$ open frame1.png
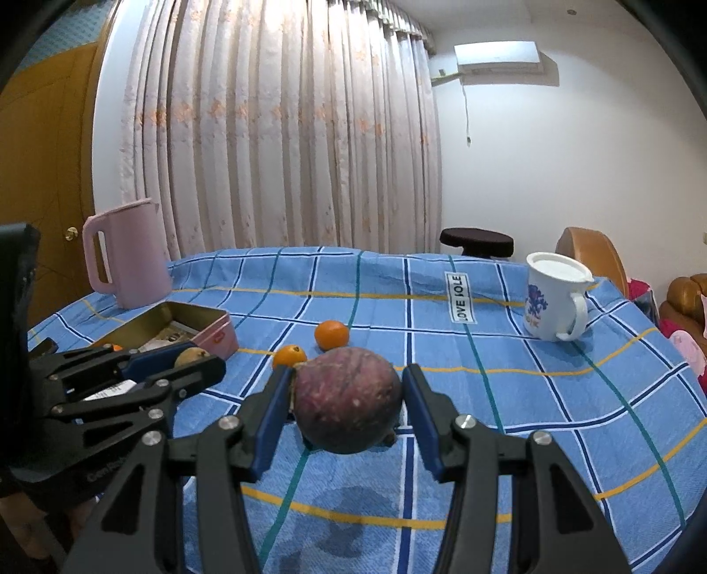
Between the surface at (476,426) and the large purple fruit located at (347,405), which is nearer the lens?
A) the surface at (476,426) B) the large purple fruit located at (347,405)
A
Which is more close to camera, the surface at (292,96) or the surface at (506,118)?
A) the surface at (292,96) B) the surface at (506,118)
A
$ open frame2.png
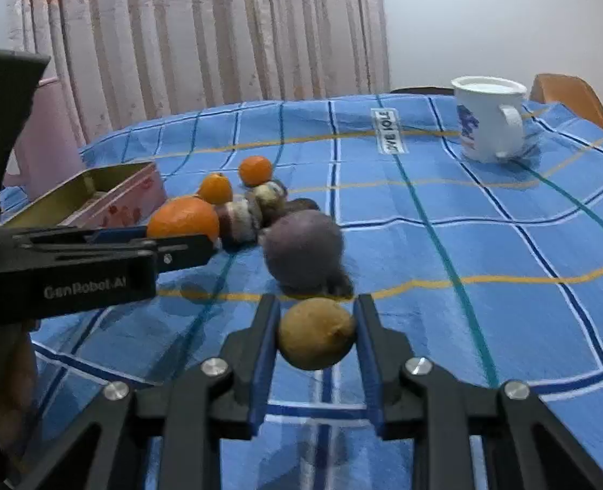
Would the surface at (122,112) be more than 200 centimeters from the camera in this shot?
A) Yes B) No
B
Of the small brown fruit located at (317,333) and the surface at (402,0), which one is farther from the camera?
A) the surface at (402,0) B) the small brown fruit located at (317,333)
A
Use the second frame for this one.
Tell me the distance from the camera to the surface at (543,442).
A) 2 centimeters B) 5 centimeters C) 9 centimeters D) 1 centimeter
B
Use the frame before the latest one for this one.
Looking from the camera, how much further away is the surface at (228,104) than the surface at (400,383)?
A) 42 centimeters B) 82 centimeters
B
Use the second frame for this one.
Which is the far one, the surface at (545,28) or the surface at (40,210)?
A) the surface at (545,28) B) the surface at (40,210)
A
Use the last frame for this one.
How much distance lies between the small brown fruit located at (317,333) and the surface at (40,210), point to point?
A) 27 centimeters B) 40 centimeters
B
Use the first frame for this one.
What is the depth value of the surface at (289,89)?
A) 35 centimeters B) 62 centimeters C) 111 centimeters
C
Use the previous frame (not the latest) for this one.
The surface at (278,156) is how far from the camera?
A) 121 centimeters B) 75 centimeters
A
